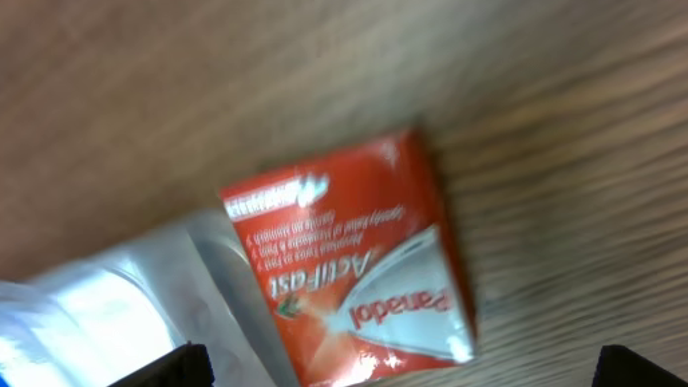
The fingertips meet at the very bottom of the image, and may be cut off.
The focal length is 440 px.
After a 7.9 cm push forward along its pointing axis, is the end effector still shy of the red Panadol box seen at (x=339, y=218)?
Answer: No
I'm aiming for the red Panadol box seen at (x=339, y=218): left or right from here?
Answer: Left
